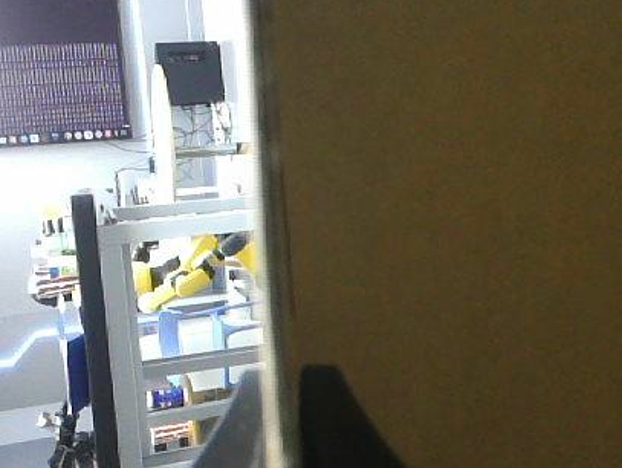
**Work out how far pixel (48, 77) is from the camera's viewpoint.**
468.1cm

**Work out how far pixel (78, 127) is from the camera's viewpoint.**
478.3cm

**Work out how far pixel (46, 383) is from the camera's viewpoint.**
504.4cm

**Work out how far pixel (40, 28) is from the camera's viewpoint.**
461.7cm

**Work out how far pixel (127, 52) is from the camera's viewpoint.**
476.1cm

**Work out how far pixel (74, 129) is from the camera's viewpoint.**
477.9cm

